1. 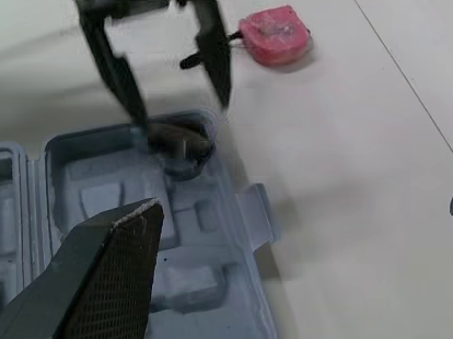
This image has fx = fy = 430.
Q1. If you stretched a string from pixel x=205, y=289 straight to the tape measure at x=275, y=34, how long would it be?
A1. 233 millimeters

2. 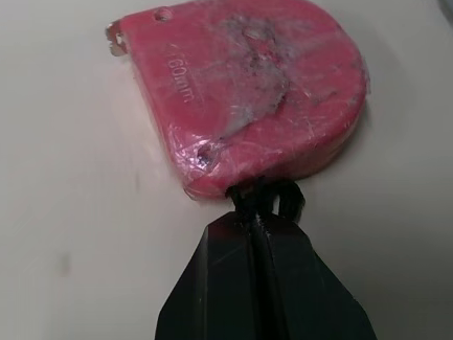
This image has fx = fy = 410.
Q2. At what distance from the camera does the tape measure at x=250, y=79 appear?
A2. 102 millimeters

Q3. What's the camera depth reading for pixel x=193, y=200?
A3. 96 millimeters

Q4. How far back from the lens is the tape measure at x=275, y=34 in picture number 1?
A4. 381 millimeters

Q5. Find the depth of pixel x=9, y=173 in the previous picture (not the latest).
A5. 308 millimeters

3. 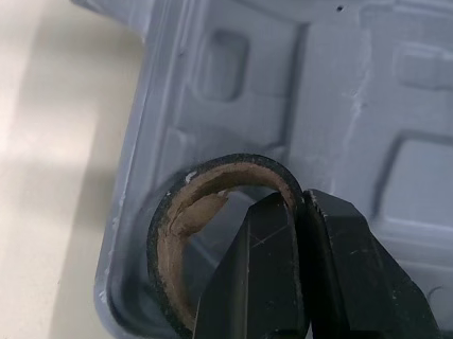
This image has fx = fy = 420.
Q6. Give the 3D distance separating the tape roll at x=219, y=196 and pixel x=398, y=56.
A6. 72 millimeters

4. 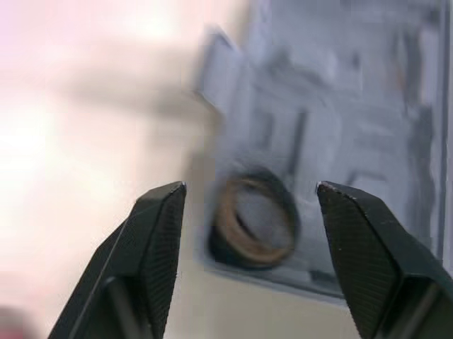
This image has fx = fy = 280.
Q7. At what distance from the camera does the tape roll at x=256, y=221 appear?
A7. 143 millimeters

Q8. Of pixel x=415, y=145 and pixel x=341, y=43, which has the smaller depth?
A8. pixel x=415, y=145

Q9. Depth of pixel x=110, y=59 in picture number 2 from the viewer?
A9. 115 millimeters

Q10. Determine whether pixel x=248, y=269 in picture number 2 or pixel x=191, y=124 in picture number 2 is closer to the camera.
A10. pixel x=248, y=269 in picture number 2

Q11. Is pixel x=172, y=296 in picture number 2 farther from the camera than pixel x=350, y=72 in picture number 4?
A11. no

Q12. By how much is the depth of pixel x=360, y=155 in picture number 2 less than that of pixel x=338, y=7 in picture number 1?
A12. 333 millimeters

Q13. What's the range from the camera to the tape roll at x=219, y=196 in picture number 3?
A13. 108 millimeters

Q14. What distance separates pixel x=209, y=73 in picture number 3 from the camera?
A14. 126 millimeters

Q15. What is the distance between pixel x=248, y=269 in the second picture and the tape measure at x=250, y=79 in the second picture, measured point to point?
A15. 50 millimeters

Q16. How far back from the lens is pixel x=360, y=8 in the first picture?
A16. 438 millimeters

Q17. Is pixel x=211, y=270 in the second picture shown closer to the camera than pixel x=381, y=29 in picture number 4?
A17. yes

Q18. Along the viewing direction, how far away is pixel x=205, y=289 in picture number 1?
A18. 263 millimeters

